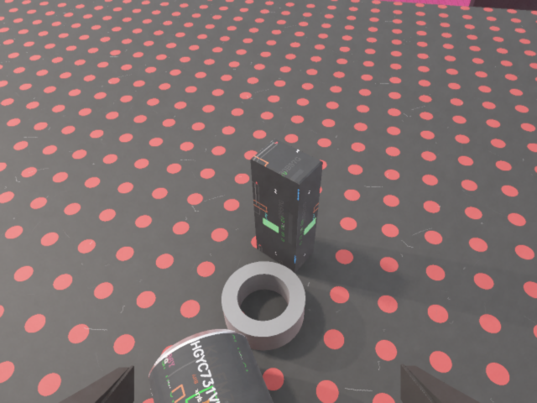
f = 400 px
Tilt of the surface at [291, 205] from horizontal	90 degrees
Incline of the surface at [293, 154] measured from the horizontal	0 degrees
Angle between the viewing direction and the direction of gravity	43 degrees
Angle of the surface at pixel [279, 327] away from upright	89 degrees
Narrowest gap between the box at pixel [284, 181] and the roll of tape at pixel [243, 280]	0.009 metres
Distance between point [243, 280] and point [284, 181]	0.072 metres
